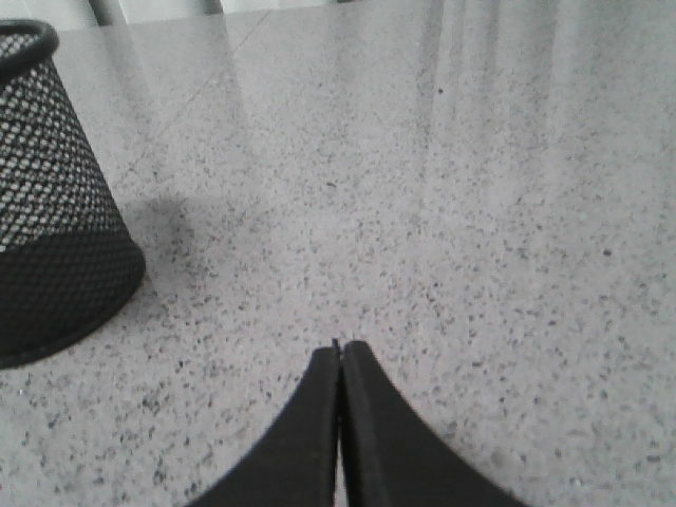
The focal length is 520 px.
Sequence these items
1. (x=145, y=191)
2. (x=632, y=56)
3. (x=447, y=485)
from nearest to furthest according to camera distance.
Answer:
(x=447, y=485)
(x=145, y=191)
(x=632, y=56)

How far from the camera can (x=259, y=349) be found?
180 millimetres

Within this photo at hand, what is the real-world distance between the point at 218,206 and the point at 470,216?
0.123 meters

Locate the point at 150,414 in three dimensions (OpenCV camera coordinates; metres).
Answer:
(-0.060, 0.054, 0.163)

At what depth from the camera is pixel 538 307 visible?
17.8 cm

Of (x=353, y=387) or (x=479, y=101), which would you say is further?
(x=479, y=101)

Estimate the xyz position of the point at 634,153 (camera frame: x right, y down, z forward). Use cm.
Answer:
(13.8, -4.2, 24.7)

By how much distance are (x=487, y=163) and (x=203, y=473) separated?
0.190 metres

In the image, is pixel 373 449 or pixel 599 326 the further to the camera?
pixel 599 326

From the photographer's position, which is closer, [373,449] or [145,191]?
[373,449]

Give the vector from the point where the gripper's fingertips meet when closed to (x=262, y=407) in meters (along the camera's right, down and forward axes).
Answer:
(-0.025, 0.019, 0.043)

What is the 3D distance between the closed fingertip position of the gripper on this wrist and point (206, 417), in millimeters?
64

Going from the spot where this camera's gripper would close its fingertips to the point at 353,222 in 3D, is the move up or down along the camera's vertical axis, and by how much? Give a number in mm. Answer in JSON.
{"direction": "up", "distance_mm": 41}

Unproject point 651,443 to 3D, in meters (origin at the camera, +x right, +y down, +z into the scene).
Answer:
(0.080, 0.052, 0.136)

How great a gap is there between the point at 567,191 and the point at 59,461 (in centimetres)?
21.6

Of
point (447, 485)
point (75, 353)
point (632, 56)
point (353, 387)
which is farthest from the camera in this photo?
point (632, 56)

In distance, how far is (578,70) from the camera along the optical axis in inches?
13.20

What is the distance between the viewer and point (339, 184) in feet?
0.859

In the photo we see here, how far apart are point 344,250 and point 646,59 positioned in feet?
0.838

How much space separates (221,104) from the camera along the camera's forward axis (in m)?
0.370

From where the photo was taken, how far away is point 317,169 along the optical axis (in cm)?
27.7

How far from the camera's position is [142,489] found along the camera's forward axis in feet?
0.471

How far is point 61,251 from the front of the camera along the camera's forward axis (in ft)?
0.605

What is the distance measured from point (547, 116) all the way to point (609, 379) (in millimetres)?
180

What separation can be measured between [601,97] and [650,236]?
0.132m

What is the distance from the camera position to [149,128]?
349 mm

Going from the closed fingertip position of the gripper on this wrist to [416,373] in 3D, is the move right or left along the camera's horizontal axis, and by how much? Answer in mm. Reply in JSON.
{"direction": "right", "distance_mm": 23}
